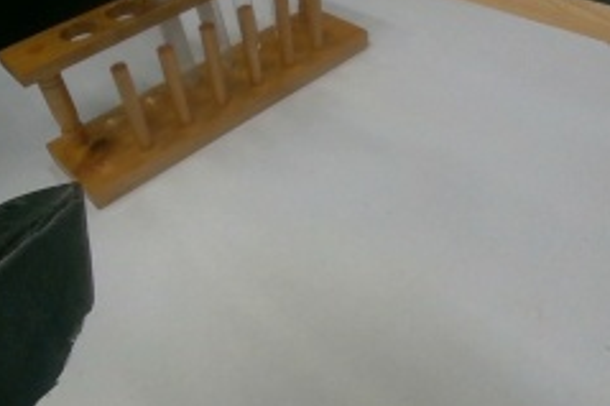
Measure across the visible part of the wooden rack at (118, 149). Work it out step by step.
Real size ≈ 20.1 cm
Edge pixels: (58, 125), (321, 5)
Apparent size = sqrt((321 - 58)^2 + (125 - 5)^2) = 289 px
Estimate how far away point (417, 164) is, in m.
0.34
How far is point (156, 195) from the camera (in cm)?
33.9
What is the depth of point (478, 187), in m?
0.32
